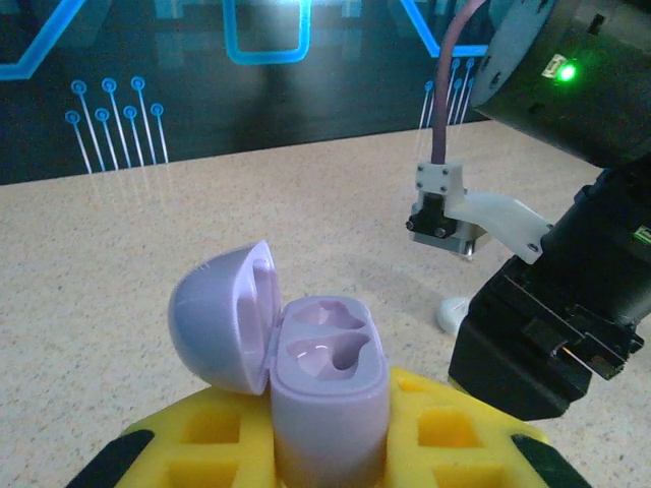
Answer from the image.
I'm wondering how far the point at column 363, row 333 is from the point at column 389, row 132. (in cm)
76.3 cm
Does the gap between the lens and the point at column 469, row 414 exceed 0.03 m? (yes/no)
yes
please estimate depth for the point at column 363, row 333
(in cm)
7.7 cm
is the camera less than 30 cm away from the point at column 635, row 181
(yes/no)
yes
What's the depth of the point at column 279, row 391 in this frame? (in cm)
5.9 cm
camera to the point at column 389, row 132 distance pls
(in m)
0.792 m
